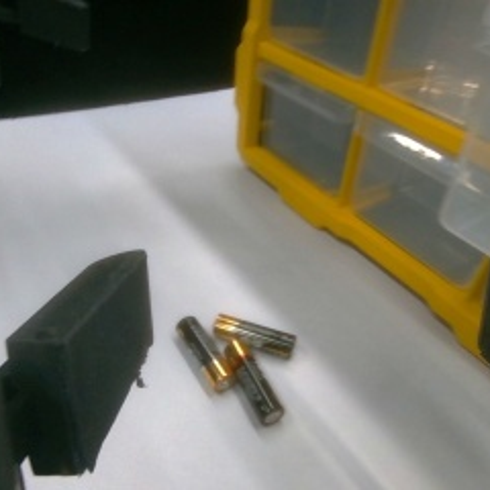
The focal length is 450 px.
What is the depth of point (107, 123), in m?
0.481
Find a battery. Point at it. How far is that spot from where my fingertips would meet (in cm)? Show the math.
Where the fingertips would meet: at (309, 270), depth ≈ 11.2 cm
Battery: at (199, 341), depth ≈ 24.8 cm
Forward = object depth - fingertip depth = 24.8 - 11.2 = 13.6 cm
Right of the fingertips ≈ -5.1 cm
Down from the fingertips ≈ 4.8 cm
Distance = √(forward² + right² + down²) = √(13.6² + (-5.1)² + 4.8²) = 15.3 cm
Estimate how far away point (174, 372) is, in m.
0.244
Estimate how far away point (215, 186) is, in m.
0.404
